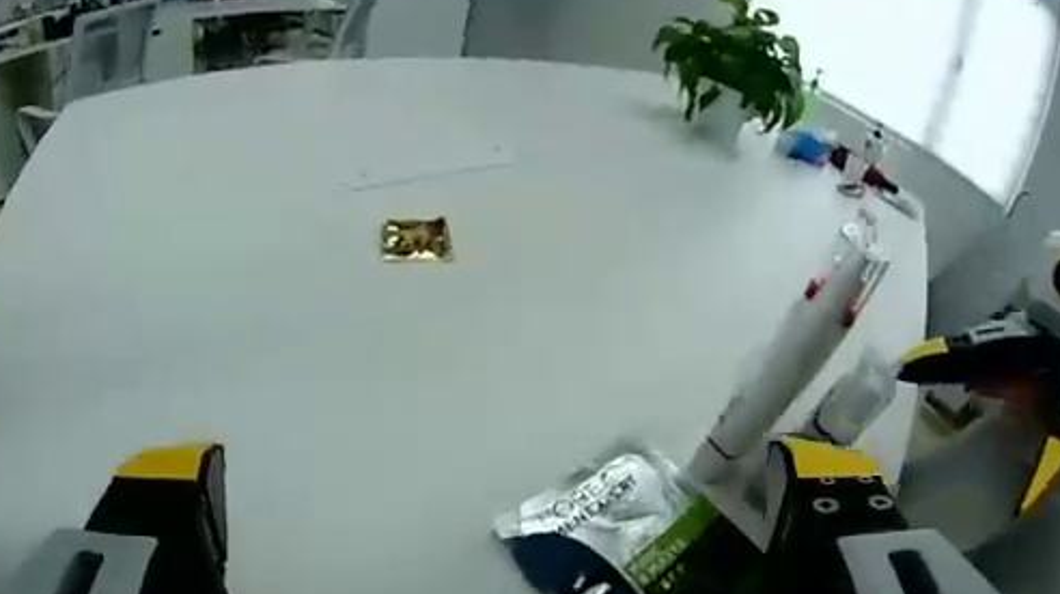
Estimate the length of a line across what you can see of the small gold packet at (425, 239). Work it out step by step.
Actual span ≈ 6.6 cm
Endpoints: (380, 239), (451, 239)
Span in pixels = 451 - 380 = 71 px
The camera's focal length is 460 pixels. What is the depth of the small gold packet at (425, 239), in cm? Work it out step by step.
Depth = focal length × actual span / span in pixels = 460 × 6.6 / 71 = 42.8 cm
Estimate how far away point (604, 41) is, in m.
2.736
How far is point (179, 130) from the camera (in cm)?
53.8
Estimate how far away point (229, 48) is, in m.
2.833
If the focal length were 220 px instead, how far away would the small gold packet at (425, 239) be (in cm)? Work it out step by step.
Depth = focal length × actual span / span in pixels = 220 × 6.6 / 71 = 20.5 cm
